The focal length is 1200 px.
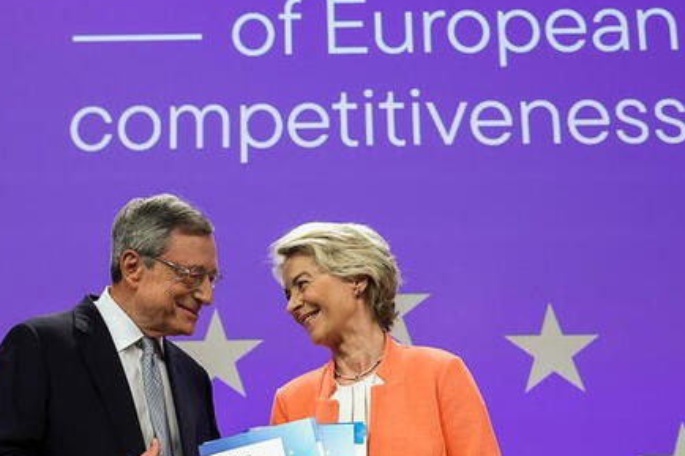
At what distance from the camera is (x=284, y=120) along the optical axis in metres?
3.38

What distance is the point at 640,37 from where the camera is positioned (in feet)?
11.5

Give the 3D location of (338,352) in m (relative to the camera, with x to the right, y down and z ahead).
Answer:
(-0.01, 0.25, 2.35)

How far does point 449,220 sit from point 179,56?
905mm

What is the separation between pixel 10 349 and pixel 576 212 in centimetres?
170

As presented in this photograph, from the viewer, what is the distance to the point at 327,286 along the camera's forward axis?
2308 millimetres

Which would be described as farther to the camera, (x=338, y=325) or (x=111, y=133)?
(x=111, y=133)

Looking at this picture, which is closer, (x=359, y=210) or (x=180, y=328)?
(x=180, y=328)

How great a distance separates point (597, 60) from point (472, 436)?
1655mm

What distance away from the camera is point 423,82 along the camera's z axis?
3.42m

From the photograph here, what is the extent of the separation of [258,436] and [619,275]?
4.91 ft

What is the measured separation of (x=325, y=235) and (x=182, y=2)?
1390 millimetres

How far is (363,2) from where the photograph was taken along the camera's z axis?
3512mm

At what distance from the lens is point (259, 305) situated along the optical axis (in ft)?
10.4

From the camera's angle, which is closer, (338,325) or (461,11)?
(338,325)

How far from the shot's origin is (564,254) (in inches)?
129

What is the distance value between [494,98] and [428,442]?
150cm

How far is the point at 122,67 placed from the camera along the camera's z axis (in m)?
3.41

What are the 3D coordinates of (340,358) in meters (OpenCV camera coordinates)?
(0.00, 0.26, 2.35)

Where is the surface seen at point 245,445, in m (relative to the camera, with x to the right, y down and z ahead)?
(-0.17, 0.39, 2.10)

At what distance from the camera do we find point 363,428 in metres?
2.11
